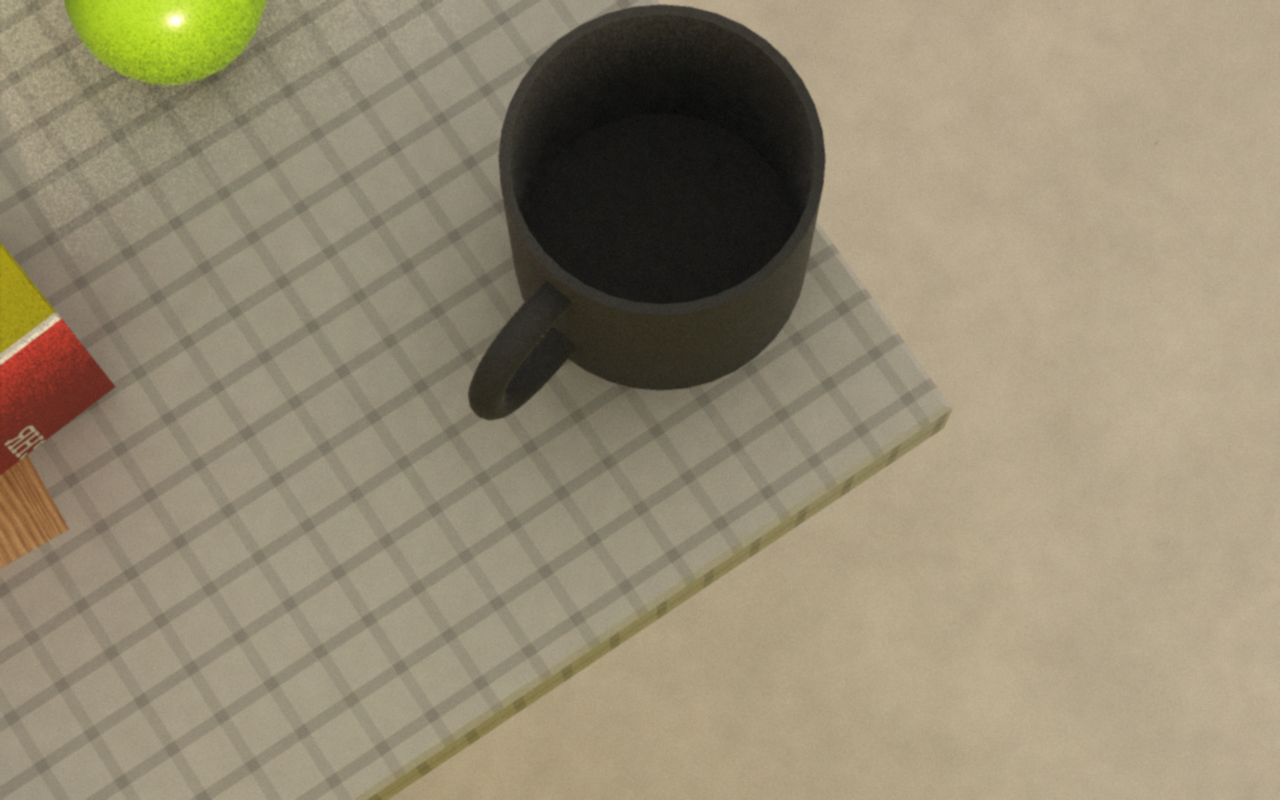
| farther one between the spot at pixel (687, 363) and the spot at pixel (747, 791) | spot at pixel (747, 791) |
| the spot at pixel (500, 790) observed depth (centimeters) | 148.3 |
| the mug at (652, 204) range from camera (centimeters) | 80.7 |
